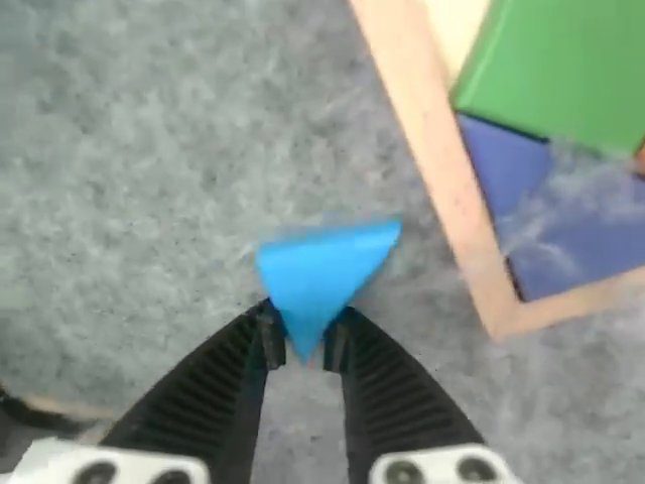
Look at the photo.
excess range of the spot at (x=560, y=434) relative to the spot at (x=573, y=192)	52 mm.
excess range of the spot at (x=282, y=232) relative to the spot at (x=514, y=32)	33 mm.
excess range of the spot at (x=547, y=376) relative to the spot at (x=279, y=285)	21 mm.
dist the spot at (x=279, y=285) to the spot at (x=282, y=232)	13 mm.
the spot at (x=265, y=83) z-depth	93 mm.
